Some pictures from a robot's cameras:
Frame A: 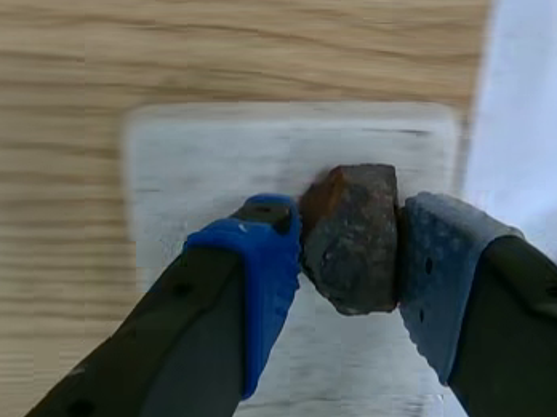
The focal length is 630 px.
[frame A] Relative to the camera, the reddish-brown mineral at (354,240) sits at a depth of 130 millimeters.
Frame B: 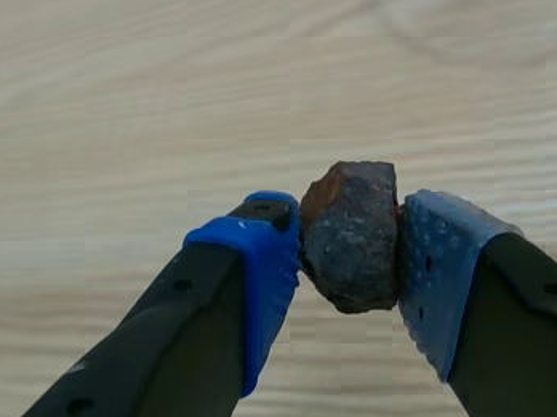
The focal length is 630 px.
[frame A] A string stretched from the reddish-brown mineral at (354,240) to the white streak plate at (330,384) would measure 32 millimeters.
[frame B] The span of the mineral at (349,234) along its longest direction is 34 millimeters.
